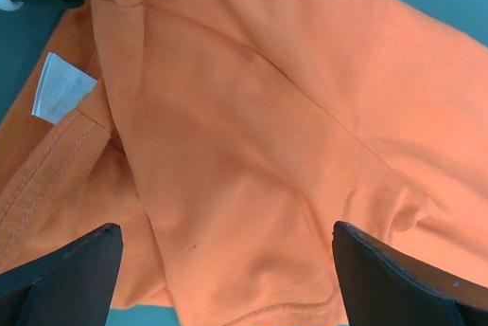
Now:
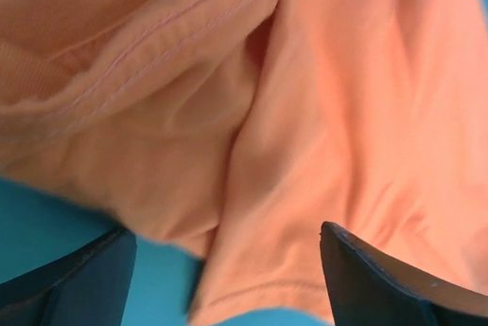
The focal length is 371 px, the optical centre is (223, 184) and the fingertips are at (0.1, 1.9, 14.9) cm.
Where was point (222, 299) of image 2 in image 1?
out of view
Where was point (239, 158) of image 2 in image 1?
[157, 234]
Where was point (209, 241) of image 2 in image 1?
[168, 296]
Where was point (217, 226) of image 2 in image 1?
[165, 285]
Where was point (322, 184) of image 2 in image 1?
[269, 217]
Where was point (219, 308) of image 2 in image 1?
out of view
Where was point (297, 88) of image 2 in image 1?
[177, 165]
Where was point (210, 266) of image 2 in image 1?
[180, 313]
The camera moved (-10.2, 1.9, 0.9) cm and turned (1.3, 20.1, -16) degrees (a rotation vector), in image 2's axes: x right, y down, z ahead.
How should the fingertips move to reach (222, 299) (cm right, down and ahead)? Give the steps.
Match in image 1: out of view, so can't triangulate
Depth ≈ 18.5 cm
Right of the camera = (x − centre x) × depth / focal length = (222 − 223) × 18.5 / 371 = 0.0 cm
Down from the camera = (y − centre y) × depth / focal length = (299 − 184) × 18.5 / 371 = 5.7 cm
From the fingertips = (right, down, depth) − fingertips = (0.0, 5.7, 18.5) − (0.1, 1.9, 14.9) = (-0.1, 3.8, 3.6) cm
Would the fingertips close on that exact spot? no
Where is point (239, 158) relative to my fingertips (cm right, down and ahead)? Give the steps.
Match in image 1: (157, 234)
Lens distortion: small
Corrected for the turn = (157, 234) rotated by (-1.3, -20.1, 16) degrees = (-7, 207)
Disparity in x = -7 − 239 = -246 px
Pixels from centre = -7 − 223 = -230 px
Depth = (focal length × move right − pixels from centre × move ahead) / disparity = (371 × (-10.2) − (-230) × 0.9) / (-246) = (-3784.2 − (-207)) / (-246) = -3577.2 / (-246) = 14.5 cm
Right of the camera = (x − centre x) × depth / focal length = (239 − 223) × 14.5 / 371 = 0.6 cm
Down from the camera = (y − centre y) × depth / focal length = (158 − 184) × 14.5 / 371 = -1.0 cm
From the fingertips = (right, down, depth) − fingertips = (0.6, -1.0, 14.5) − (0.1, 1.9, 14.9) = (0.5, -2.9, -0.4) cm
Would the fingertips close on that exact spot? no
